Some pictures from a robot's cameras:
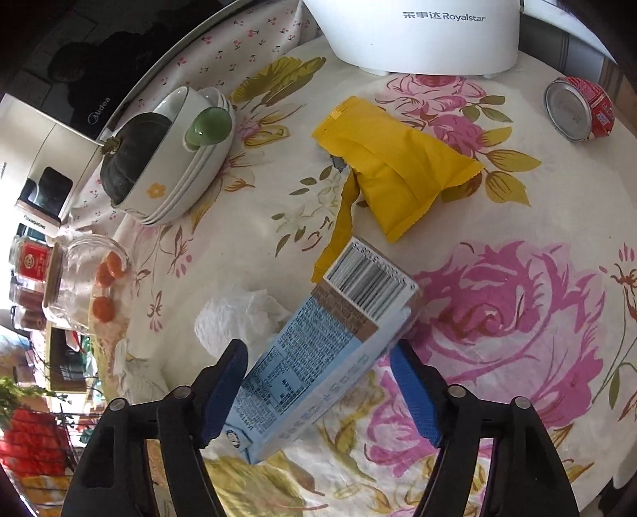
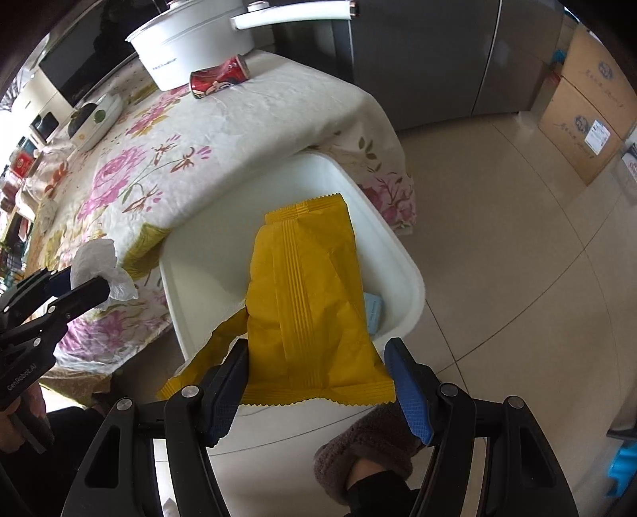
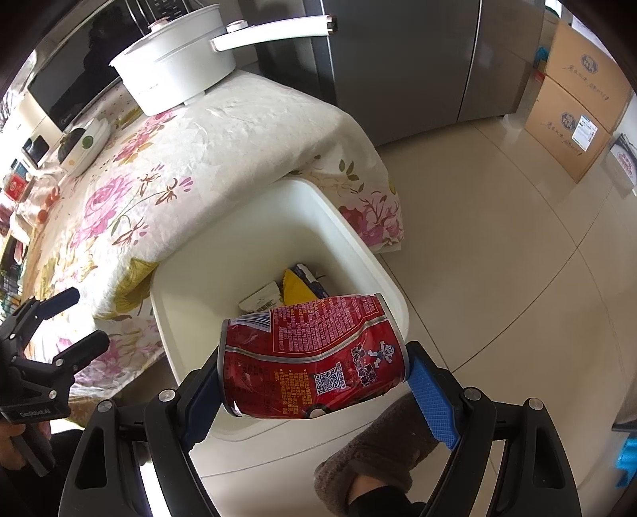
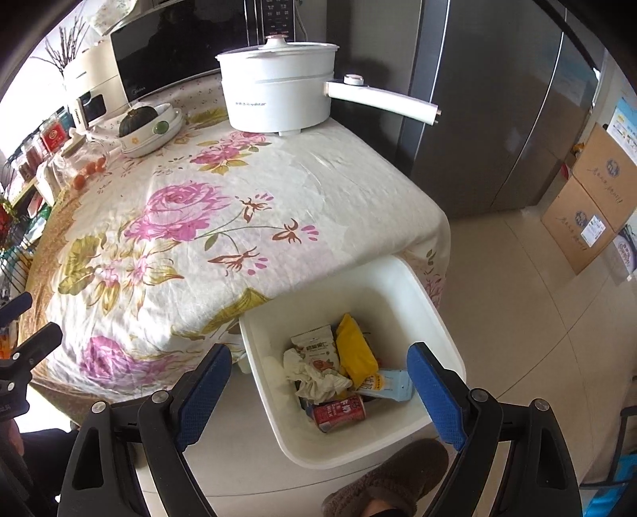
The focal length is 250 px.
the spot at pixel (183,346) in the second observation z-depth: 201 millimeters
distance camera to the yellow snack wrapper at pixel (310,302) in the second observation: 108 millimeters
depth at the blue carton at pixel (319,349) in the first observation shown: 92 millimeters
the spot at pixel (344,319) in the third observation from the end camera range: 106 millimeters
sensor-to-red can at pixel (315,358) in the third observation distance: 100 millimeters
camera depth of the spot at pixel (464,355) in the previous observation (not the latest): 405 millimeters
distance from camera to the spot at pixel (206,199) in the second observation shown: 197 millimeters
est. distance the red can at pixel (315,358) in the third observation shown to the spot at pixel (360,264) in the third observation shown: 146 millimeters
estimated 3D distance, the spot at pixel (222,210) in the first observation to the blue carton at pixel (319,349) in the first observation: 166 millimeters
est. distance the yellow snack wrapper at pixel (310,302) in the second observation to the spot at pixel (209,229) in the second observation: 216 millimeters
